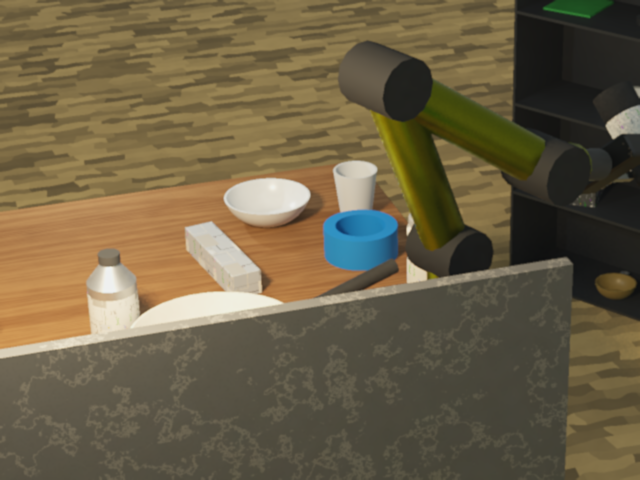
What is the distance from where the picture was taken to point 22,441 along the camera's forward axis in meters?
1.959

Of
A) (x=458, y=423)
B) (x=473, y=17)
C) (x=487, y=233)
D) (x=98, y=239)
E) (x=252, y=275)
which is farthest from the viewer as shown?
(x=473, y=17)

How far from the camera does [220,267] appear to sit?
2.481 m

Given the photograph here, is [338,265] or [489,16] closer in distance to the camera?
[338,265]

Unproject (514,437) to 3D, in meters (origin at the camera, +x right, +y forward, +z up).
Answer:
(0.246, 2.156, -0.250)

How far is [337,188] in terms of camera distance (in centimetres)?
266.7

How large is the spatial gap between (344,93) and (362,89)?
43mm

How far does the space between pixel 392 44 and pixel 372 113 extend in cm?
324.6

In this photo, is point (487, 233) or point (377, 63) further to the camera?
point (487, 233)

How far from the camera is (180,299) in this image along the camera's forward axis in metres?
2.372

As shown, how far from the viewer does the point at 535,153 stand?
2.097 metres

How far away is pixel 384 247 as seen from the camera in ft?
8.289

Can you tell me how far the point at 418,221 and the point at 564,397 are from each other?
0.290 meters

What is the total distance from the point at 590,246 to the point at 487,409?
1.812m

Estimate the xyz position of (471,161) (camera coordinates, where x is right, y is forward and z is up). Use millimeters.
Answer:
(393, 4422, 204)

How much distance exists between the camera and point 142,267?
2.562 m

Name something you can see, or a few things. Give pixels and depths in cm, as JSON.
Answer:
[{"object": "cup", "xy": [355, 185], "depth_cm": 264.2}, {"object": "bottle", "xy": [112, 294], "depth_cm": 228.8}]

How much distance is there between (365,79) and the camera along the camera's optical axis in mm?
1993
